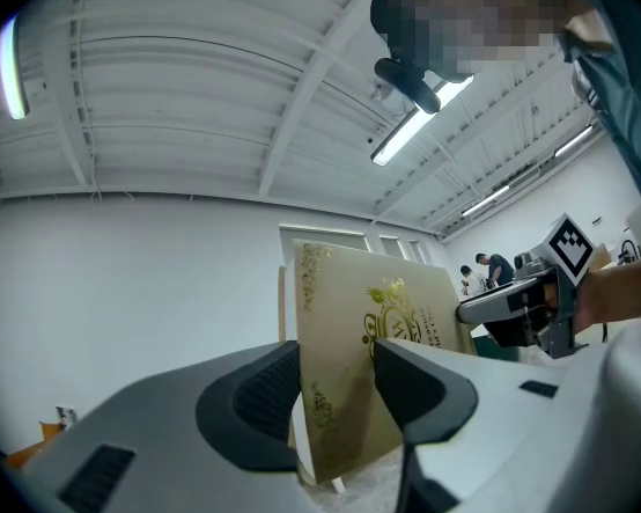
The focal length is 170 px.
What distance separates the spot at x=491, y=217 from the camera? 3.11 meters
Find the depth of the spot at x=253, y=131. 1.31 meters
Guess how far the spot at x=422, y=255 is from the lens. 3.75 meters
Say whether the spot at x=387, y=196 is located less than 1 meter from the camera that shot this. Reply YES or NO. NO
I want to know how far the spot at x=425, y=235 is from the camera. 4.01 meters
Measured from the camera, is the spot at x=279, y=232 farther than the spot at x=477, y=189? Reply YES or NO. NO
How far does the spot at x=491, y=217 sit from the spot at x=422, y=255? 2.08 meters
